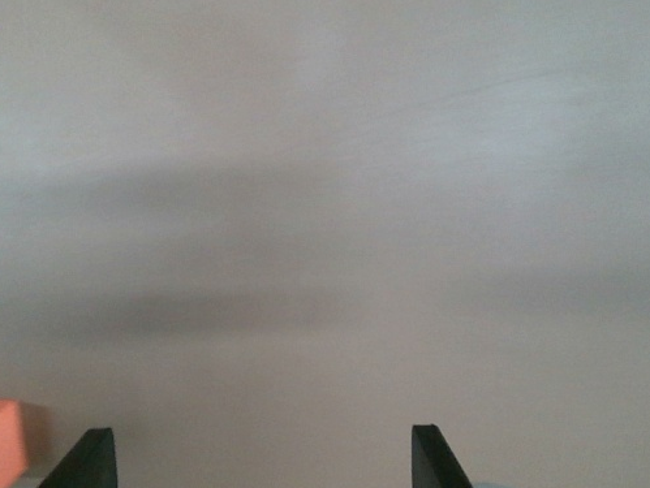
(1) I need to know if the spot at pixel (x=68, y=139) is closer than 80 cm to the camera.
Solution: Yes
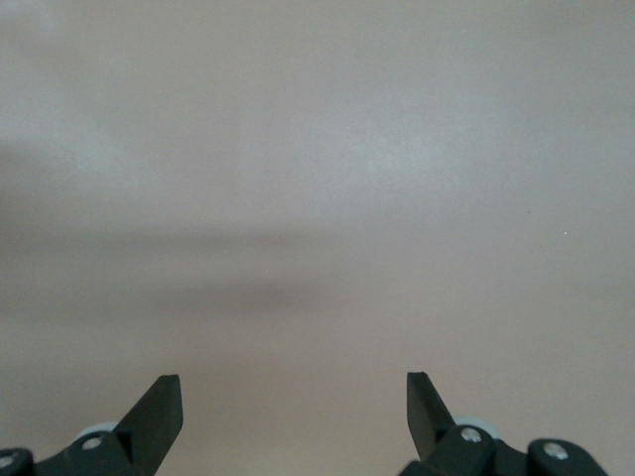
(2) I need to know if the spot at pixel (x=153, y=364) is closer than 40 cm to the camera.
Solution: No
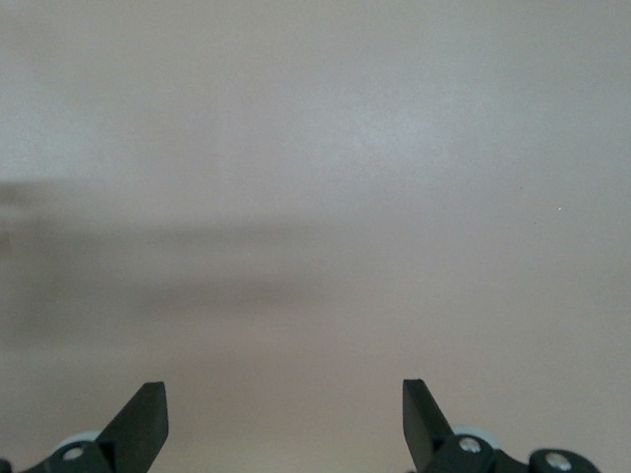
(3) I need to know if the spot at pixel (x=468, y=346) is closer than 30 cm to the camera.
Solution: No
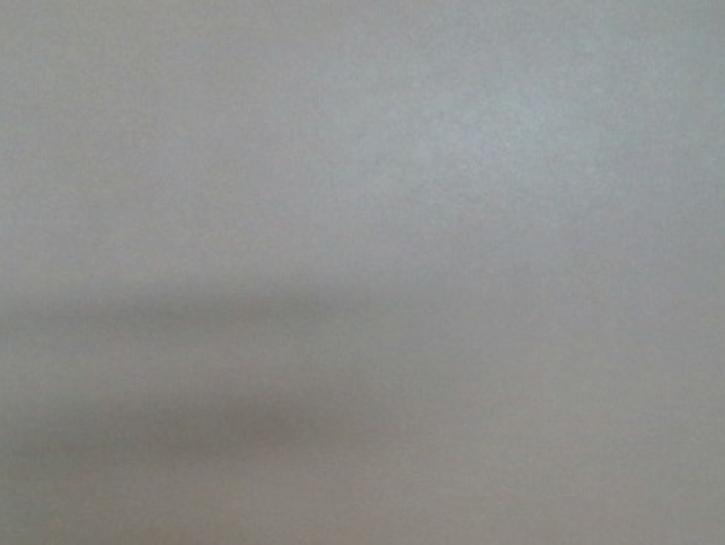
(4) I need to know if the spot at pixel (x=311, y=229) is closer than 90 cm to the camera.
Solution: Yes
